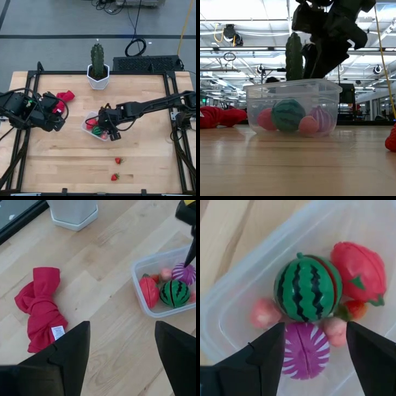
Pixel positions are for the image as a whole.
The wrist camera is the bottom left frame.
Horizontally, the crumpled red cloth at (41, 309) is offset from the gripper to the left.
Counting only the direction the gripper points, the crumpled red cloth at (41, 309) is ahead of the jaw tips by 23.0cm.
